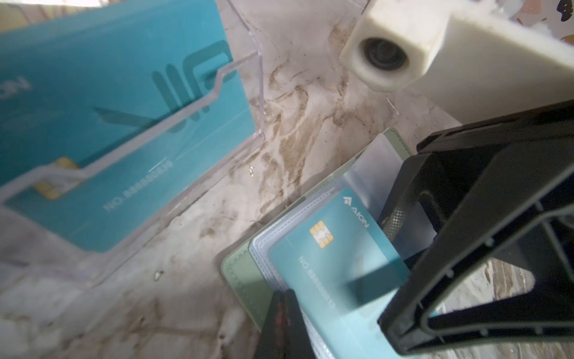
Direction in the image for moving the bluish card at (100, 71) to the thin teal plastic credit card at (335, 258)? Answer up or down. down
in this photo, which way does the bluish card at (100, 71) have to slide to end up at the thin teal plastic credit card at (335, 258): right or left? right
Does the thin teal plastic credit card at (335, 258) have to move farther from or closer to the camera to get to the bluish card at (100, 71)? closer
